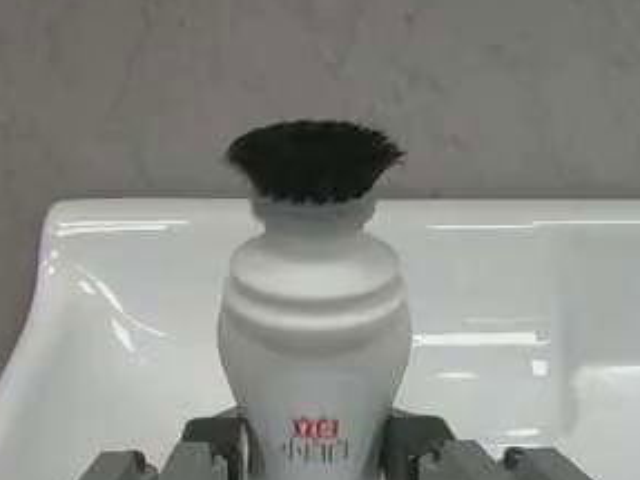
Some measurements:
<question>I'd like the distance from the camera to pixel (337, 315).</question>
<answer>0.185 metres</answer>
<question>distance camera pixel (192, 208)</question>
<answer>0.367 metres</answer>
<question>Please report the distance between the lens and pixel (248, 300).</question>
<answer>0.189 metres</answer>
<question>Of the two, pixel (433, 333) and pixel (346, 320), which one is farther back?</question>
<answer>Pixel (433, 333)</answer>
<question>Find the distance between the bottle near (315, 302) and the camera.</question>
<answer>0.183 metres</answer>
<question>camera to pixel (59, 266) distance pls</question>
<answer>0.344 metres</answer>
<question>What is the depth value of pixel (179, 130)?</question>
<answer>0.370 metres</answer>
